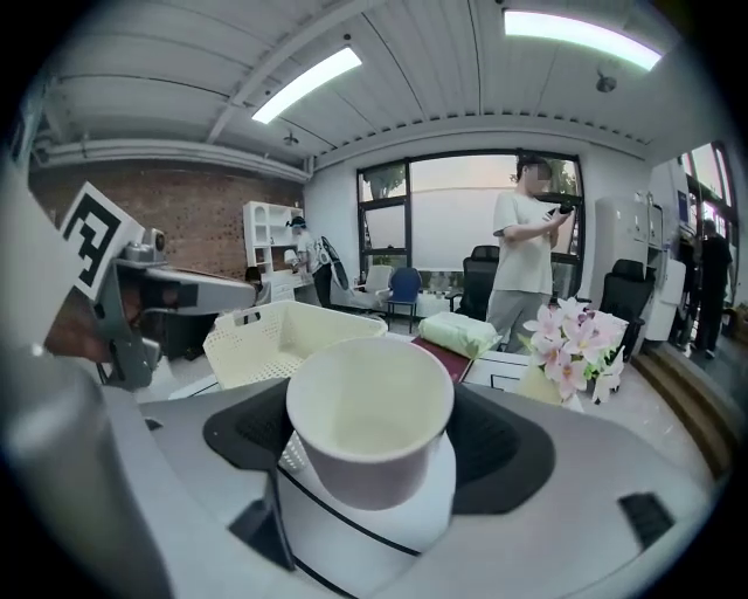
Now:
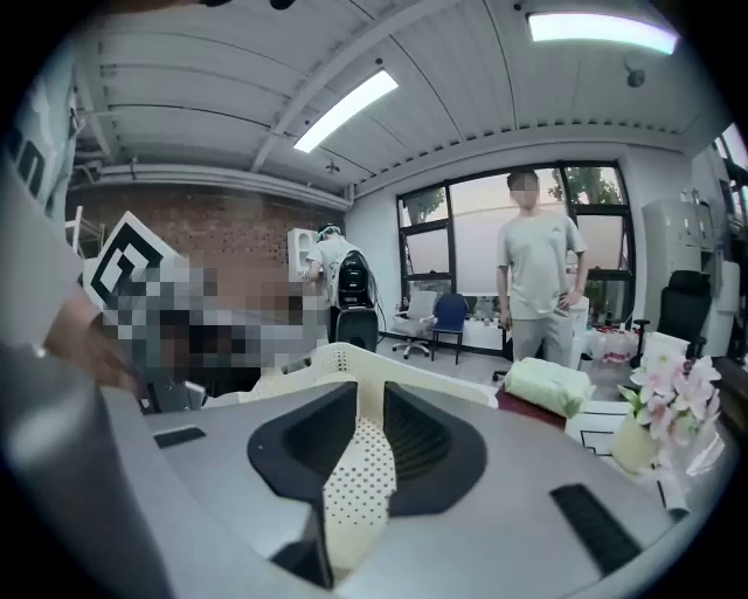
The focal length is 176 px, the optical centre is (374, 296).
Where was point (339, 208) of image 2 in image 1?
[297, 181]
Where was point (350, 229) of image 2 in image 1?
[308, 202]
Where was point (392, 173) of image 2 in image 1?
[353, 147]
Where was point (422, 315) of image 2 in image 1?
[378, 288]
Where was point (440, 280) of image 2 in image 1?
[396, 255]
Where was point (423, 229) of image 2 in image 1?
[382, 205]
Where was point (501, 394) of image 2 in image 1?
[417, 340]
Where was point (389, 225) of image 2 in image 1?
[349, 199]
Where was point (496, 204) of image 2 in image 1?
[454, 184]
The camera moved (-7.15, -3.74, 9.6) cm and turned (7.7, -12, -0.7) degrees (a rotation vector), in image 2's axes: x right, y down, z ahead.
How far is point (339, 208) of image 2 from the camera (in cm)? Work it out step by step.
In image 1: (297, 181)
Lens distortion: too large to triangulate
Depth ≈ 327.5 cm
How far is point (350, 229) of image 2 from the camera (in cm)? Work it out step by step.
In image 1: (308, 202)
Lens distortion: too large to triangulate
Depth ≈ 343.3 cm
